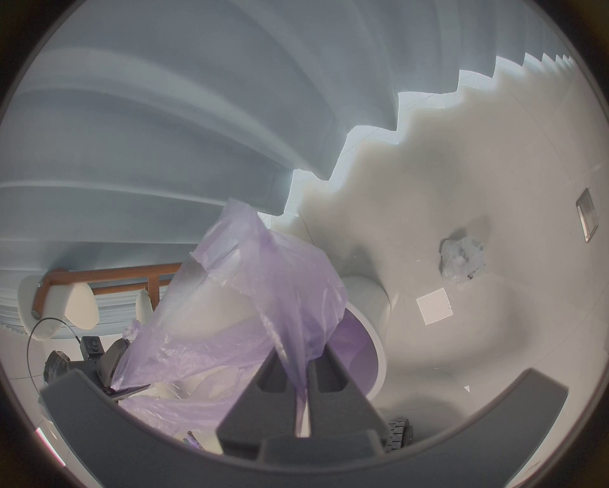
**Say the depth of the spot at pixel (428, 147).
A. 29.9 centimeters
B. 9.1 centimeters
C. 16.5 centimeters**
A

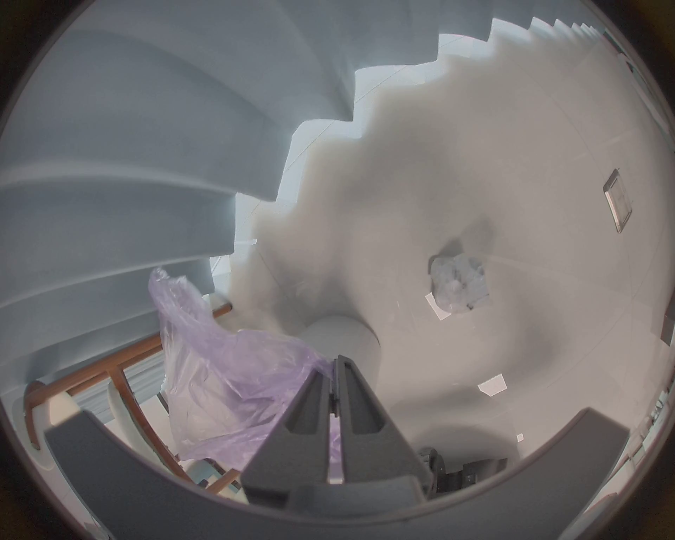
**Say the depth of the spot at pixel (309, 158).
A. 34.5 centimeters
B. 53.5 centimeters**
A

